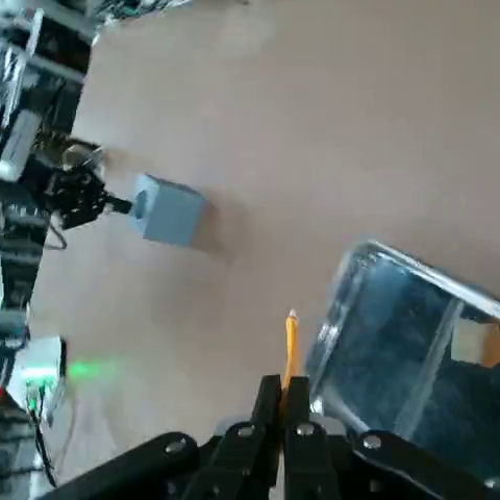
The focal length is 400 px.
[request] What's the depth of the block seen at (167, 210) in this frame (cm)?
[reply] 62.3 centimeters
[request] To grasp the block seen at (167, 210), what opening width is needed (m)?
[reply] 0.106 meters
